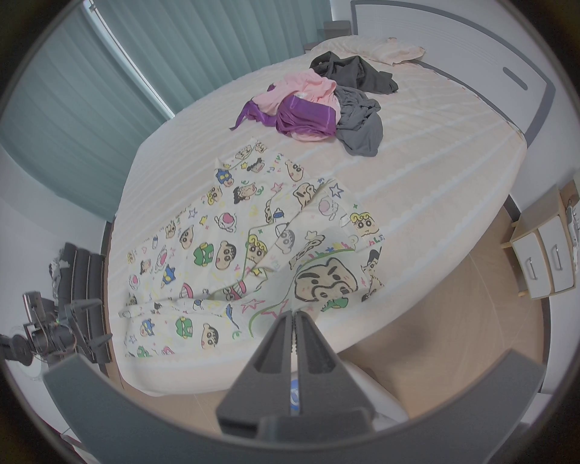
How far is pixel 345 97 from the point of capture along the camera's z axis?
0.981ft

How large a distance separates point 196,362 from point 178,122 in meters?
1.116

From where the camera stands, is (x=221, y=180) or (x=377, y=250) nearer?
(x=377, y=250)

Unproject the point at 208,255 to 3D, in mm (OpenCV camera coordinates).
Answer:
(-160, 44, 284)

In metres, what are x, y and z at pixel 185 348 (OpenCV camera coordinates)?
(-0.192, 0.214, 0.213)

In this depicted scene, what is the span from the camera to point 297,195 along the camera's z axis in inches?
10.38

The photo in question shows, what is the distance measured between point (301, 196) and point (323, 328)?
211 mm

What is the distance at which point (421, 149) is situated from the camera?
268 mm

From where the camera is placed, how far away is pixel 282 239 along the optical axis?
26.6 cm

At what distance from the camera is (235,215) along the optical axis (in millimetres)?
302

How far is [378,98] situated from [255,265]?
602 millimetres

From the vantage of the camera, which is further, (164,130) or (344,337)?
(164,130)

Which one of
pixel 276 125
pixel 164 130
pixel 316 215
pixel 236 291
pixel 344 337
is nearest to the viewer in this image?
pixel 344 337

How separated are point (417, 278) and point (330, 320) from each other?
151 millimetres

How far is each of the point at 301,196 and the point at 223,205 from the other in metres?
0.172

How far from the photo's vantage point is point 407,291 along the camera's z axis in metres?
0.192

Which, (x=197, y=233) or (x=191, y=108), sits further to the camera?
(x=191, y=108)

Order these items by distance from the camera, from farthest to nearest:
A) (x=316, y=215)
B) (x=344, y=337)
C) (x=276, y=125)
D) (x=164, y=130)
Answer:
(x=164, y=130) > (x=276, y=125) > (x=316, y=215) > (x=344, y=337)

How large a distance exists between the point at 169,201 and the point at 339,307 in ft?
1.662

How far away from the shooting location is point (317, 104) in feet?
0.893

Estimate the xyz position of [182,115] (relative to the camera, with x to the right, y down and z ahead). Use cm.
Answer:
(-69.7, -76.1, 73.1)

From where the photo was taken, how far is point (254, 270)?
0.811ft

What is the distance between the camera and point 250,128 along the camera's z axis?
0.423 meters
